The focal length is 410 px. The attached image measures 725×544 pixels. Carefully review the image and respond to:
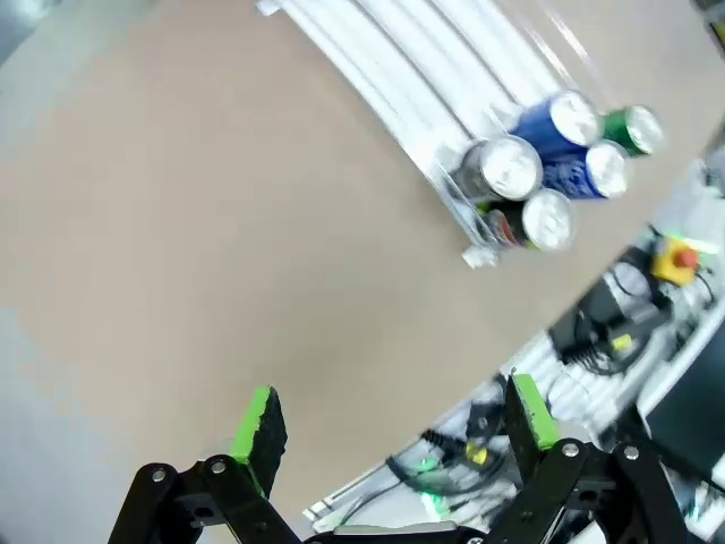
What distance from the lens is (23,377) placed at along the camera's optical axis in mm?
404

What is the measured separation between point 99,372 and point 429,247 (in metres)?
0.418

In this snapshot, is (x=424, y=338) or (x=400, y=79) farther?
(x=424, y=338)

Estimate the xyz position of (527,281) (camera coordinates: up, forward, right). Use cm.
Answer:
(-0.5, 45.9, 19.5)

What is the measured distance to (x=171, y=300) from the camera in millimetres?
416

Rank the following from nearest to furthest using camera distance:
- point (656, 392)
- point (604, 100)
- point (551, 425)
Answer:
point (551, 425)
point (604, 100)
point (656, 392)

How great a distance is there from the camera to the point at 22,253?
38.4 centimetres

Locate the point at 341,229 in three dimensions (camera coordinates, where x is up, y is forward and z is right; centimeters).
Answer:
(5.0, 42.7, -2.2)

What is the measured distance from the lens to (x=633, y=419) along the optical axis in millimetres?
642

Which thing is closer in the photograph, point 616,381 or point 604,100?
point 604,100

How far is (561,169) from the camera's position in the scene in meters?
0.347

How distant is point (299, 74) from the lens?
0.399 m

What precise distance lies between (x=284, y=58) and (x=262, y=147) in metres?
0.104

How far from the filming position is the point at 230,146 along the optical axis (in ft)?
1.318

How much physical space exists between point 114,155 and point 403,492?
63.6 cm

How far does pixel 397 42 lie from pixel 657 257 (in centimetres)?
58.3

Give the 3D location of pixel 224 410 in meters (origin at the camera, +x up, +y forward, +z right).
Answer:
(-0.154, 0.438, -0.158)

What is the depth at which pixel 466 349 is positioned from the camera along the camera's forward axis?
1.510 ft

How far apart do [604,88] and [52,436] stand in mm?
889

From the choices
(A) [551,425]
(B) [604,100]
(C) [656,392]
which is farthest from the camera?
(C) [656,392]

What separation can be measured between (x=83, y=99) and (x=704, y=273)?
1064mm

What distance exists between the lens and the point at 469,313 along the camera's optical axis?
455 mm

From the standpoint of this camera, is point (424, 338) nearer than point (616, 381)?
Yes
